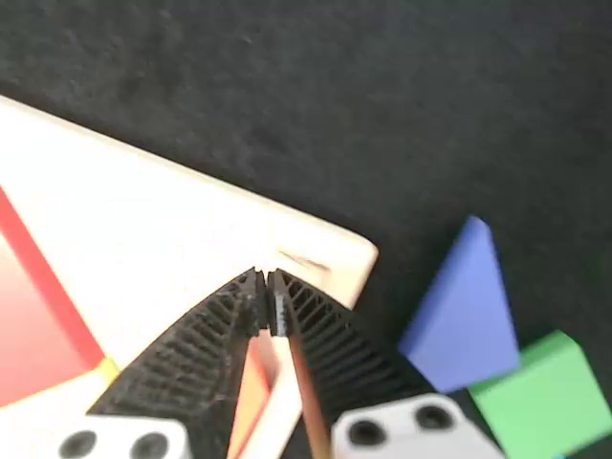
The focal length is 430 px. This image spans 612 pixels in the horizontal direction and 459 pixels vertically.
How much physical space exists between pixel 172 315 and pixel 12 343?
0.045m

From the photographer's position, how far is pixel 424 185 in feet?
0.410

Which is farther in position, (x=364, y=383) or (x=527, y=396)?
(x=527, y=396)

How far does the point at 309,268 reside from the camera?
12.8cm

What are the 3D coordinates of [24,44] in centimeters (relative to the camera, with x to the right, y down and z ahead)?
(-7.7, -4.9, 11.3)

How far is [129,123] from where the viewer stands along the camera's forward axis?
119mm

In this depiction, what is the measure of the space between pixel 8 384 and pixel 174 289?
0.187 feet

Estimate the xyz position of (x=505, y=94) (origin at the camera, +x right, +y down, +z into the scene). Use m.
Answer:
(0.052, -0.037, 0.120)

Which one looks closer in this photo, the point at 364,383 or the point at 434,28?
the point at 364,383

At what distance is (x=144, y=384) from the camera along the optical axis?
85 mm

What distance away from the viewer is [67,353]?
12.5 centimetres

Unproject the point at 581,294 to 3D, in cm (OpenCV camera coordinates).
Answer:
(8.3, 2.0, 13.6)

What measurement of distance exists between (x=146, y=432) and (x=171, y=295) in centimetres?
5.9

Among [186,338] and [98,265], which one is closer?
[186,338]

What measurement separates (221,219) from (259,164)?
0.019 meters

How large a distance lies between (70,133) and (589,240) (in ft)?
0.496

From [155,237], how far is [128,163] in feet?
0.071

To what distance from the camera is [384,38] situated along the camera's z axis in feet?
0.377

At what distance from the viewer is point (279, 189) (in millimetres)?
124

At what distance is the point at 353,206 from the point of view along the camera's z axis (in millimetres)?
126

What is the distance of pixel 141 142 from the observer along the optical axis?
12.0 centimetres
